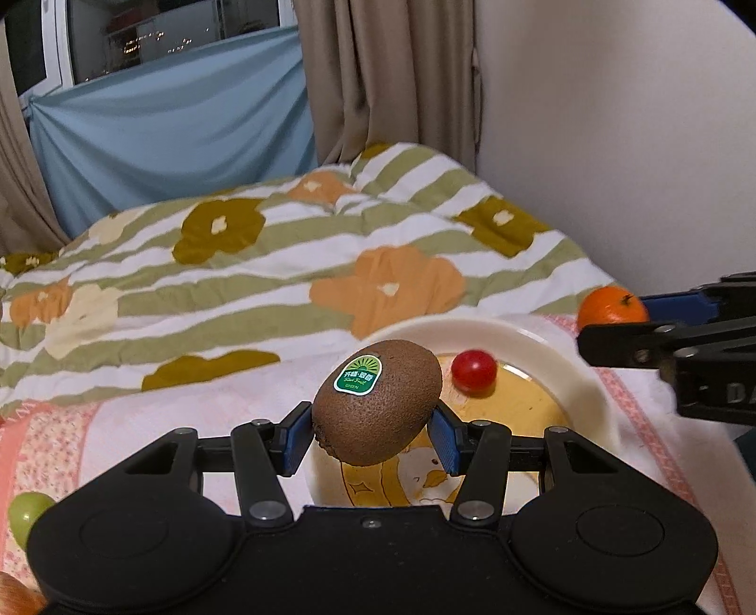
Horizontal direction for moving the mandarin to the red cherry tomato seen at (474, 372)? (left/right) left
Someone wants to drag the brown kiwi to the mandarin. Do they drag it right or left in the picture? right
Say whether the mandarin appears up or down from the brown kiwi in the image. up
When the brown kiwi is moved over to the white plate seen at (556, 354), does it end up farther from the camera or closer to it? farther
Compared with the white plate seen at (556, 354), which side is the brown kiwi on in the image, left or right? left
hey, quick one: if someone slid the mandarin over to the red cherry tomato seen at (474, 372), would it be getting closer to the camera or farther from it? farther
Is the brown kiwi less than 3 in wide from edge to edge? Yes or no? Yes.
